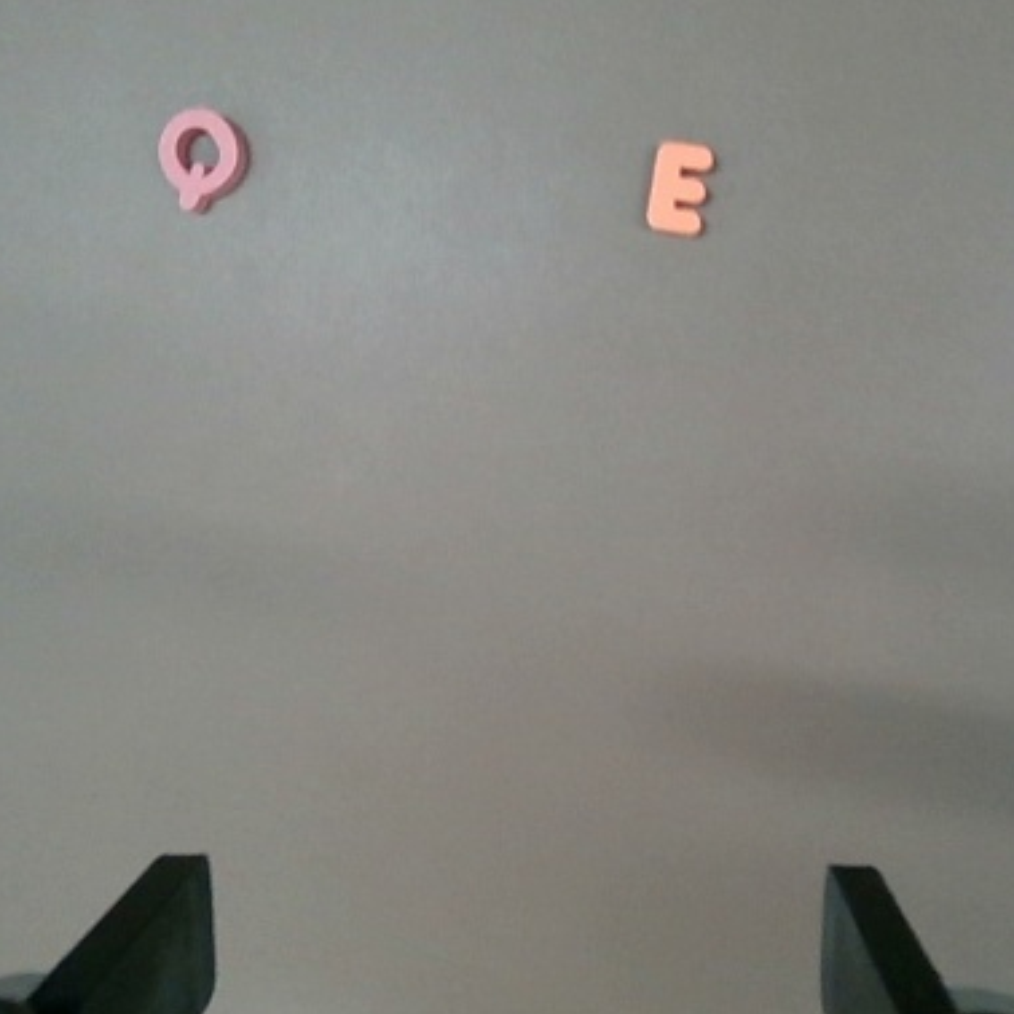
What depth would a depth sensor at the camera report for the pink letter at (197, 181)? Answer: 41.1 cm
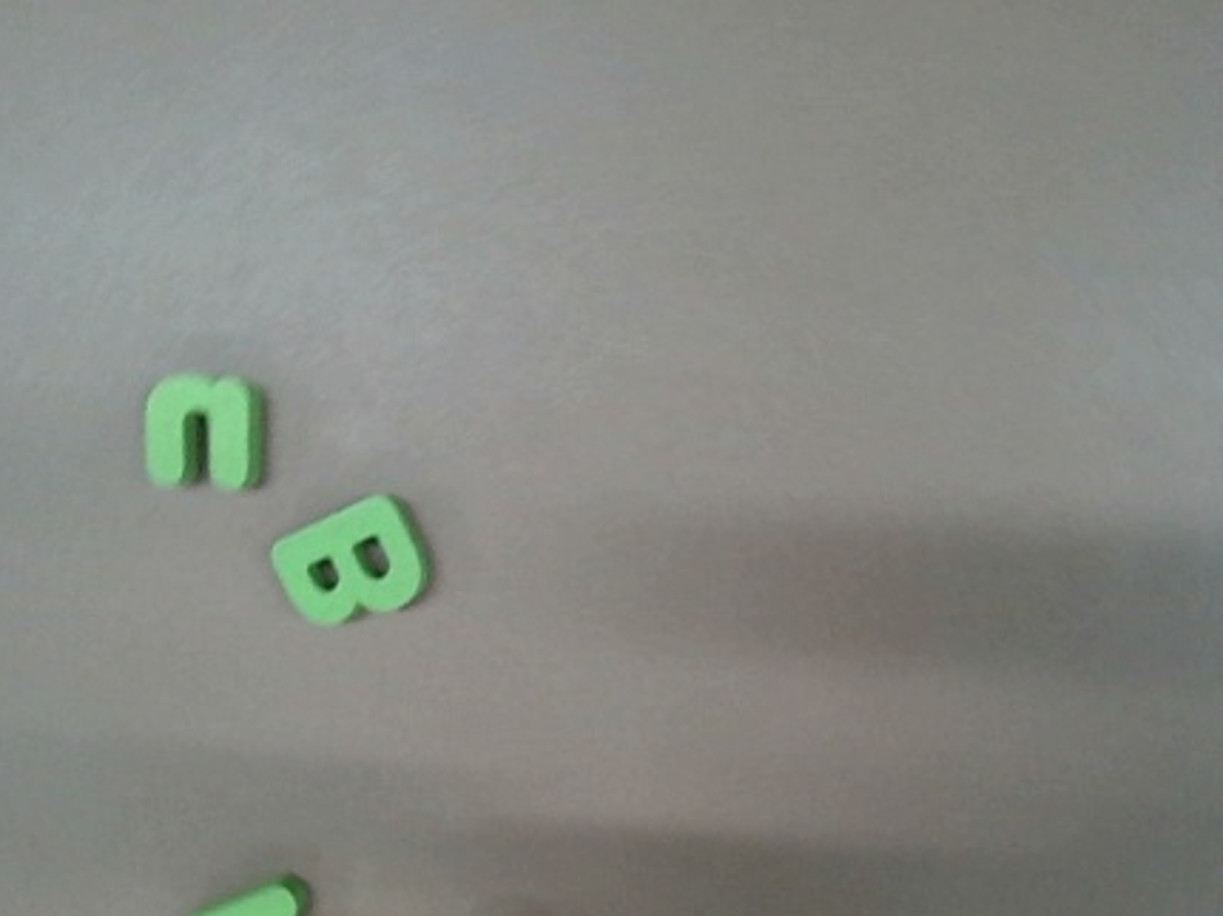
What depth would a depth sensor at the camera report for the green letter at (356, 558)? Answer: 24.8 cm
